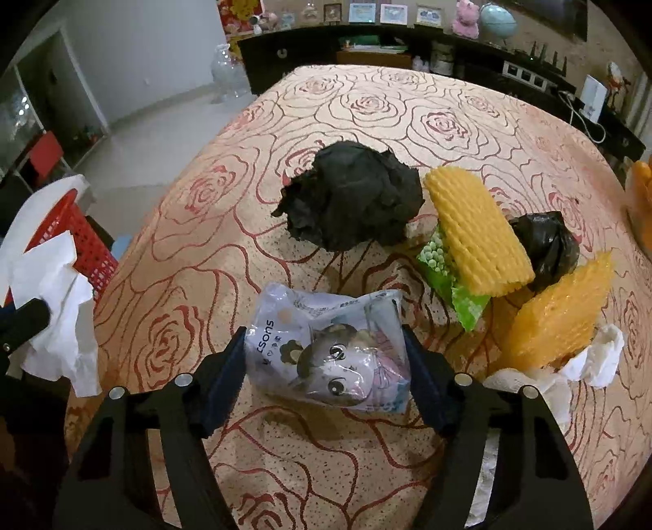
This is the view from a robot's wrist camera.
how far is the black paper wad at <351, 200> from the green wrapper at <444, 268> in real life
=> about 5.8 centimeters
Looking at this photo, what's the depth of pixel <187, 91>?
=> about 158.6 centimeters
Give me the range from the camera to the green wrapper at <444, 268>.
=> about 11.6 centimeters
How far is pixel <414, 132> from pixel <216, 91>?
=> about 210.3 centimeters
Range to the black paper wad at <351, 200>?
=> about 11.2 centimeters
